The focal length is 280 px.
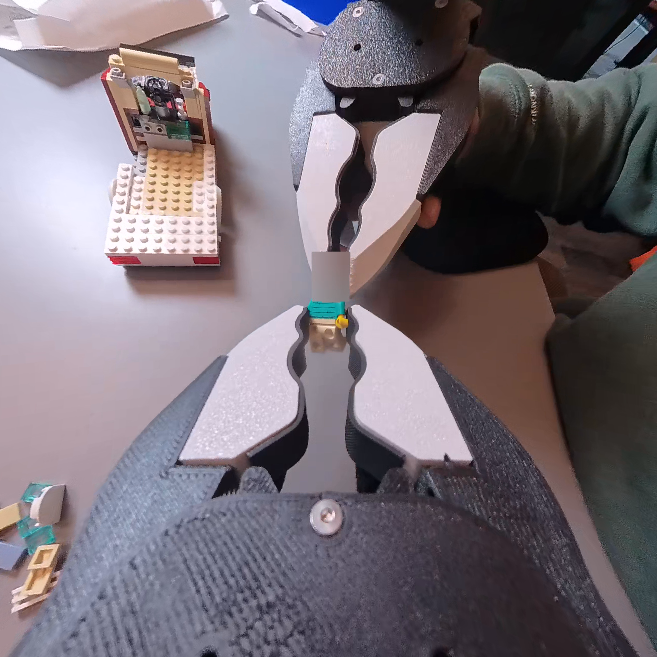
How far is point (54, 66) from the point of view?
0.255 metres

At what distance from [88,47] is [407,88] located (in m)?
0.324

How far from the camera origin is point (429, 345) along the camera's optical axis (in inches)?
8.74

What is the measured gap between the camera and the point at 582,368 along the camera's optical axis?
8.48 inches

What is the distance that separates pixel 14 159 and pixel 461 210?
0.372m

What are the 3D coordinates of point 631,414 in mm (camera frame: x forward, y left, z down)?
(181, -199, 57)

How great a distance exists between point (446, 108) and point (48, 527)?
266 millimetres

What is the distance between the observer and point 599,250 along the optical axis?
174.0 centimetres

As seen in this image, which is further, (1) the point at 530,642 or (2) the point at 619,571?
(2) the point at 619,571

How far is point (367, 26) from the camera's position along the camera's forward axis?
0.137 m

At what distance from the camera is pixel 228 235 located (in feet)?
0.727

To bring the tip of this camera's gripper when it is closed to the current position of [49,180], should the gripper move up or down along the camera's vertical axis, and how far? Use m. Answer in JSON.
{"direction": "up", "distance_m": 0.101}

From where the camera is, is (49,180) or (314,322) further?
(49,180)

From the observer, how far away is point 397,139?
0.131 metres

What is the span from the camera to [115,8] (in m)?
0.263

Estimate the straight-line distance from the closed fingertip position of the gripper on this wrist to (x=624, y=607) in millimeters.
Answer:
263

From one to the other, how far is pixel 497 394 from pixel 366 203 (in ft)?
0.595

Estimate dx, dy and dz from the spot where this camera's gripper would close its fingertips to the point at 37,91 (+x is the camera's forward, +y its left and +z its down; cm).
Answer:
(9.3, 25.0, -19.4)

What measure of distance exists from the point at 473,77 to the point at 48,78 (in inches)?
14.03

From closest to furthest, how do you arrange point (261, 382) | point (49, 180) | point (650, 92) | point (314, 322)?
point (261, 382), point (314, 322), point (49, 180), point (650, 92)

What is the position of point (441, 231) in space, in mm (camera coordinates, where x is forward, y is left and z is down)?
(255, -104, -89)

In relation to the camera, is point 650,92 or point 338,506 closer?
point 338,506

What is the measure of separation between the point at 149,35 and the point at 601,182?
0.487 m

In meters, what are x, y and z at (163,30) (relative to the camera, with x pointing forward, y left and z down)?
(0.308, 0.184, -0.332)

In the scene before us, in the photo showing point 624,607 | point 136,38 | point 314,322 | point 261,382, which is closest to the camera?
point 261,382

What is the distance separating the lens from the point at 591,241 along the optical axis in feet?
5.803

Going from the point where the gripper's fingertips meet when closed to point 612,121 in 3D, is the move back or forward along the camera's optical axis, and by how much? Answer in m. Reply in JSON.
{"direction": "forward", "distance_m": 0.092}
